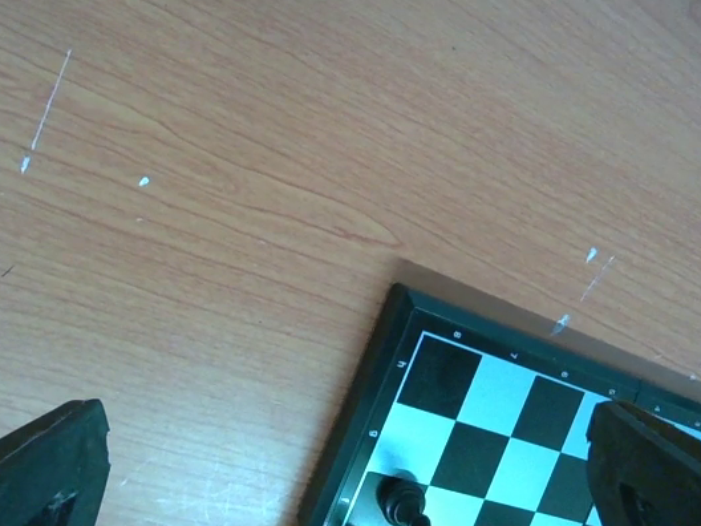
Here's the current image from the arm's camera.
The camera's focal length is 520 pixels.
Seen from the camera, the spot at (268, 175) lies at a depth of 20.8 centimetres.
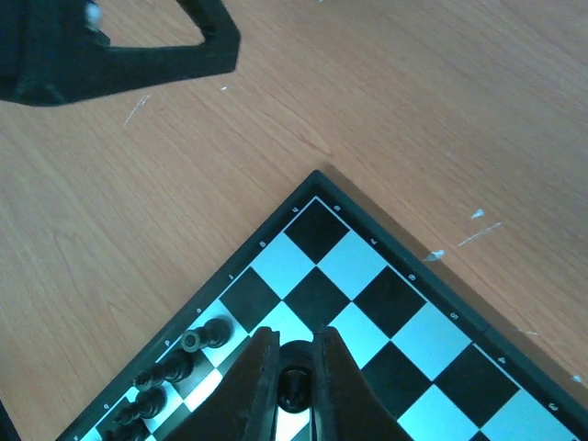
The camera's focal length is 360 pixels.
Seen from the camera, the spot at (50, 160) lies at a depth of 32.2 centimetres.
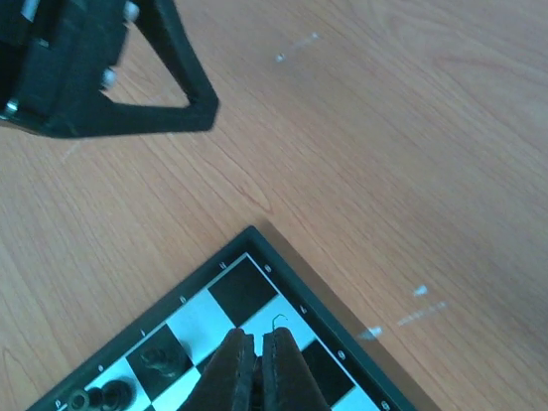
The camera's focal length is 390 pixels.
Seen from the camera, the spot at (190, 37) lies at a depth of 34.4 centimetres.
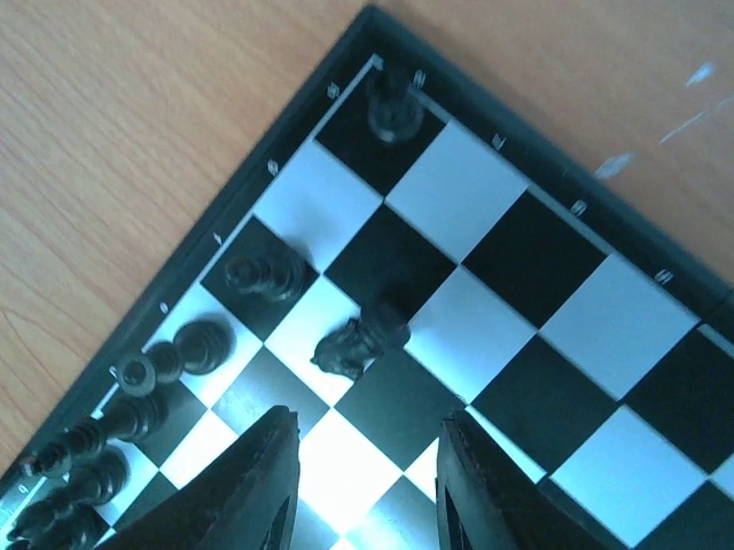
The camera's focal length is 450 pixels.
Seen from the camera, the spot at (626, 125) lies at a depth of 14.6 centimetres.
